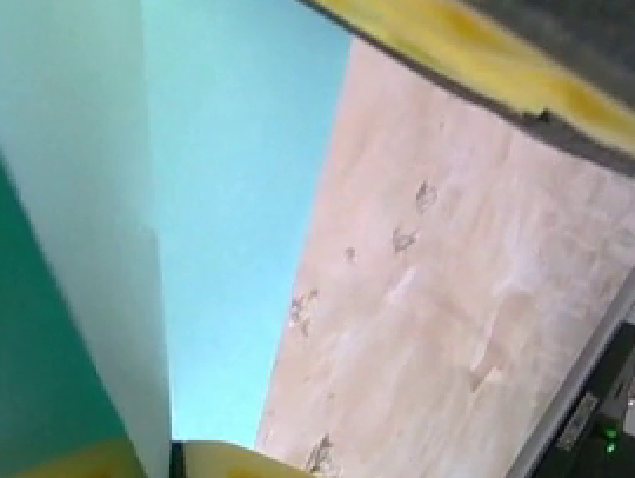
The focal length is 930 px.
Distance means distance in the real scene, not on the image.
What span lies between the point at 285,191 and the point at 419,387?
0.323 feet

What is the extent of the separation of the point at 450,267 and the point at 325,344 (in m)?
0.058

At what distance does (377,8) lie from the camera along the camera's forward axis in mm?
77

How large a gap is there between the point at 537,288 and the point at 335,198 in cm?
16.2

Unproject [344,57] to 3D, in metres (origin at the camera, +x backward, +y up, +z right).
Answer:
(-0.136, 0.027, 0.004)

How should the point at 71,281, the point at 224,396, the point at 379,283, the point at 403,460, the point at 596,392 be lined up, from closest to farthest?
1. the point at 71,281
2. the point at 224,396
3. the point at 379,283
4. the point at 403,460
5. the point at 596,392

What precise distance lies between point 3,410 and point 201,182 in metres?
0.037

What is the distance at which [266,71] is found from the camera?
0.392 feet

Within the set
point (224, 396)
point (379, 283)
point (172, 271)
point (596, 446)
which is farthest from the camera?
point (596, 446)

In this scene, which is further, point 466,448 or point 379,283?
point 466,448

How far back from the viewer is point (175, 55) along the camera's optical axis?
0.332 ft

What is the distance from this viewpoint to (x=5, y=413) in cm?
9.0

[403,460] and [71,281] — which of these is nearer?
[71,281]

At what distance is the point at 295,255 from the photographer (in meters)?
0.143

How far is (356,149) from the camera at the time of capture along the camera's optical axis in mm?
153

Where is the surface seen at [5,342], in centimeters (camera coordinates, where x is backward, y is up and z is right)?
(-8.7, -1.0, -3.0)

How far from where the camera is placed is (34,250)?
8.6 cm

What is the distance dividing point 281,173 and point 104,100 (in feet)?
0.147

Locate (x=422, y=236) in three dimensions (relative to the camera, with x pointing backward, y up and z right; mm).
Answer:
(-193, 1, 20)

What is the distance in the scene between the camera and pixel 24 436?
0.093 m

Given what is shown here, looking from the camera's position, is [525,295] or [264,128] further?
[525,295]

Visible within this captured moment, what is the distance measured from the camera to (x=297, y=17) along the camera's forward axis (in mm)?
122
